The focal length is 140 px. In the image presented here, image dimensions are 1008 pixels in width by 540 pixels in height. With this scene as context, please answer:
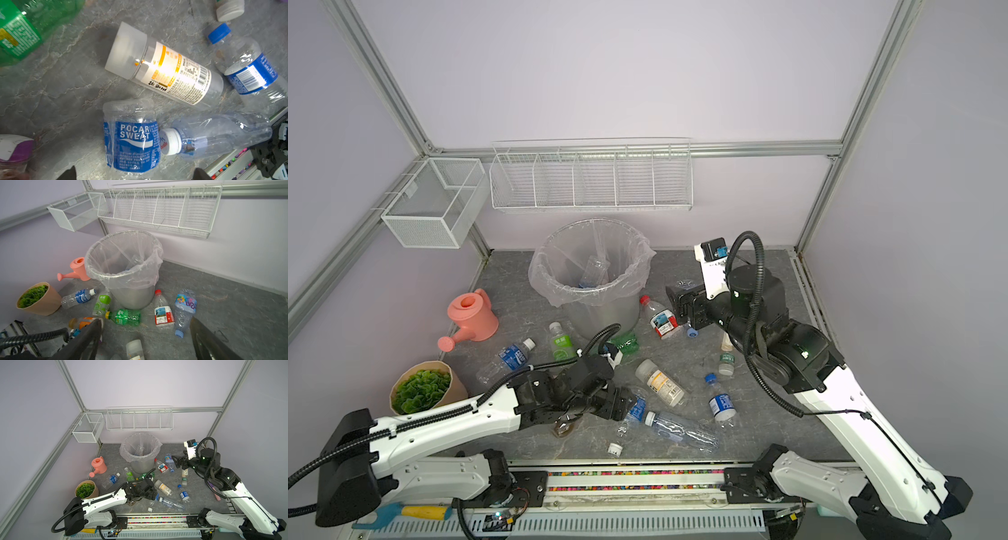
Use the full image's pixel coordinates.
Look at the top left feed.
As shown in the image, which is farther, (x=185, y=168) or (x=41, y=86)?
(x=185, y=168)

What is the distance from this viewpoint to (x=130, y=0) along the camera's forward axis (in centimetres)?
22.3

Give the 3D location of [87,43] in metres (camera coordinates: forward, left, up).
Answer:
(0.191, 0.078, 0.060)

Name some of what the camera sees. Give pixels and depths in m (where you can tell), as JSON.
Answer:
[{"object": "clear white-capped bottle", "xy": [216, 135]}, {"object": "crushed Pocari Sweat bottle", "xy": [131, 147], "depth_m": 0.139}, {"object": "green bottle", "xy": [0, 22], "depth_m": 0.109}]

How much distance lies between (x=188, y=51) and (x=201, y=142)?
0.468ft

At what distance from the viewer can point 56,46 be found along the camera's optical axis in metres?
0.174

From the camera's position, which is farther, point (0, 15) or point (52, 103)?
point (52, 103)

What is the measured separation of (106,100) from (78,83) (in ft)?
0.139

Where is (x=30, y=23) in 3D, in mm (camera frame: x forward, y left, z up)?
(123, 106, 58)

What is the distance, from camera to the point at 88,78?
18.5 cm

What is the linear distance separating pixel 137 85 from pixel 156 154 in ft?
0.314

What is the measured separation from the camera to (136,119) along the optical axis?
0.473ft

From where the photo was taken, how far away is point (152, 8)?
23.8cm

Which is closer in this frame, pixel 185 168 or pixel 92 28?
pixel 92 28

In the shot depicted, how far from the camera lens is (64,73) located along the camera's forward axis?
17.4 centimetres

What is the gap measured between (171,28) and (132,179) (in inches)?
8.63

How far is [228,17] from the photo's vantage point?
27.5 cm

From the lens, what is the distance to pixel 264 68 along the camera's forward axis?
9.10 inches
